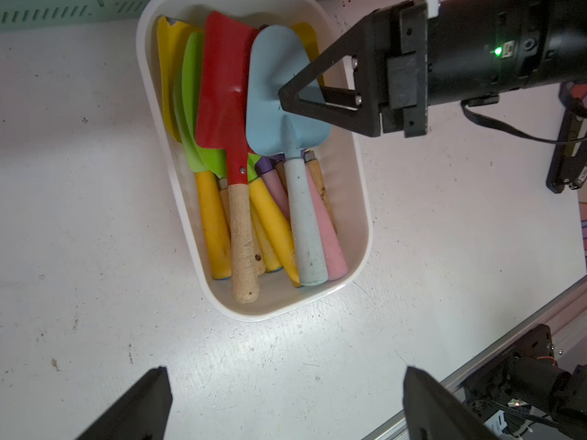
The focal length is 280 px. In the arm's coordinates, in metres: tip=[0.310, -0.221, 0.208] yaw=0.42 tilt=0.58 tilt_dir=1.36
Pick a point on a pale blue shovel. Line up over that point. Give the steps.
Pale blue shovel: at (278, 132)
Spot straight below the gripper: (222, 294)
Offset right in the picture ≈ 0.050 m
Offset up in the picture ≈ 0.128 m
Picture right, in the arm's axes = (cos(yaw), sin(yaw)) = (cos(0.42), sin(0.42)) = (0.913, 0.408)
Picture up, in the arm's axes = (-sin(yaw), cos(yaw)) = (-0.408, 0.913)
Move = offset right × picture right + offset up × picture up = 0.050 × (0.913, 0.408) + 0.128 × (-0.408, 0.913) = (-0.007, 0.137) m
Goal = tip + move = (0.310, -0.221) + (-0.007, 0.137) = (0.303, -0.084) m
Distance to move = √((-0.007)² + 0.137²) = 0.137 m
Lined up already (within 0.02 m)? 0.137 ≥ 0.02, so no
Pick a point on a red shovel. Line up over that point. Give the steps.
Red shovel: at (228, 35)
Spot straight below the gripper: (222, 294)
Offset right in the picture ≈ 0.004 m
Offset up in the picture ≈ 0.188 m
Picture right, in the arm's axes = (cos(yaw), sin(yaw)) = (cos(0.42), sin(0.42)) = (0.913, 0.408)
Picture up, in the arm's axes = (-sin(yaw), cos(yaw)) = (-0.408, 0.913)
Move = offset right × picture right + offset up × picture up = 0.004 × (0.913, 0.408) + 0.188 × (-0.408, 0.913) = (-0.073, 0.173) m
Goal = tip + move = (0.310, -0.221) + (-0.073, 0.173) = (0.237, -0.048) m
Distance to move = √((-0.073)² + 0.173²) = 0.188 m
Lined up already (within 0.02 m)? 0.188 ≥ 0.02, so no
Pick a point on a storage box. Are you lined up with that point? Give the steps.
Storage box: at (259, 3)
Spot straight below the gripper: (222, 294)
Offset right in the picture ≈ 0.030 m
Offset up in the picture ≈ 0.220 m
Picture right, in the arm's axes = (cos(yaw), sin(yaw)) = (cos(0.42), sin(0.42)) = (0.913, 0.408)
Picture up, in the arm's axes = (-sin(yaw), cos(yaw)) = (-0.408, 0.913)
Move = offset right × picture right + offset up × picture up = 0.030 × (0.913, 0.408) + 0.220 × (-0.408, 0.913) = (-0.062, 0.213) m
Goal = tip + move = (0.310, -0.221) + (-0.062, 0.213) = (0.248, -0.008) m
Distance to move = √((-0.062)² + 0.213²) = 0.222 m
Lined up (within 0.02 m)? 0.222 ≥ 0.02, so no
